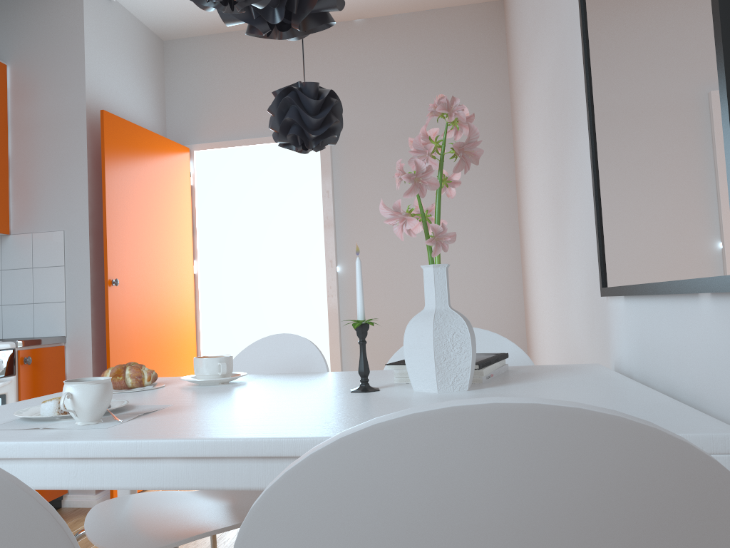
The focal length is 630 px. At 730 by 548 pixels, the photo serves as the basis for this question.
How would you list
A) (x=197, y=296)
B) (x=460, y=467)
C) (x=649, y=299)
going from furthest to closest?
(x=197, y=296), (x=649, y=299), (x=460, y=467)

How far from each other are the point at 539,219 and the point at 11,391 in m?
2.48

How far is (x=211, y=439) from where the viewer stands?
845 millimetres

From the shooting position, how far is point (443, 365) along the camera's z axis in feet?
3.81

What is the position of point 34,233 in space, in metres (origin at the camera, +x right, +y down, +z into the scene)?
(-1.64, -0.18, 3.33)

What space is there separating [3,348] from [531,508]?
2912 mm

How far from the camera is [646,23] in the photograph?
1059 millimetres

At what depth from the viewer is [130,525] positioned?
4.83ft

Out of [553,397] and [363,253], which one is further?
[363,253]

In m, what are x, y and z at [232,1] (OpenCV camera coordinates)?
(-0.19, -0.43, 1.04)

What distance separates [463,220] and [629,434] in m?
3.46

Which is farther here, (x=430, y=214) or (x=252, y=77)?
(x=252, y=77)

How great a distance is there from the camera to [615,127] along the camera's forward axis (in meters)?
1.30

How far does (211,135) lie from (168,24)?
73 centimetres

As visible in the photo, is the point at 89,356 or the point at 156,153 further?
the point at 156,153

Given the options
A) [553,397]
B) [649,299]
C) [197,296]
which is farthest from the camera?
[197,296]

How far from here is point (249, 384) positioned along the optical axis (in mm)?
1468

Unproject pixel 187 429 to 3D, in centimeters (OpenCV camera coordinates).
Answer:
(-23, 24, 93)

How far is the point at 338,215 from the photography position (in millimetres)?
3977

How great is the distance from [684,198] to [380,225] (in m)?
3.01

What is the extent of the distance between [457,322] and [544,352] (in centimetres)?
186

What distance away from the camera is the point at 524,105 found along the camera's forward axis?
3.07 m

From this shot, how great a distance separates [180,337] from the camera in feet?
12.7
